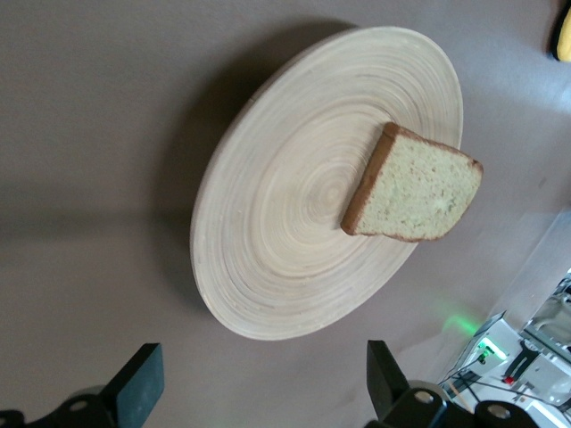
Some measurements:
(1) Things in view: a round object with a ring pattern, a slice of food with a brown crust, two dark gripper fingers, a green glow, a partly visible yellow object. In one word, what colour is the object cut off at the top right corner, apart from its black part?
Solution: Yellow
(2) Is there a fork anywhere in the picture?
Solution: No, there isn't.
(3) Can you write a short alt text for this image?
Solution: A slice of bread rests on a round, pale plate with a ring pattern, with dark gripper fingers at the bottom of the view.
(4) How far ahead of your fingertips is the bread at (x=415, y=189), counting only the way the gripper faces? Reply in plain English.
Solution: 7.6 inches from the fingertips.
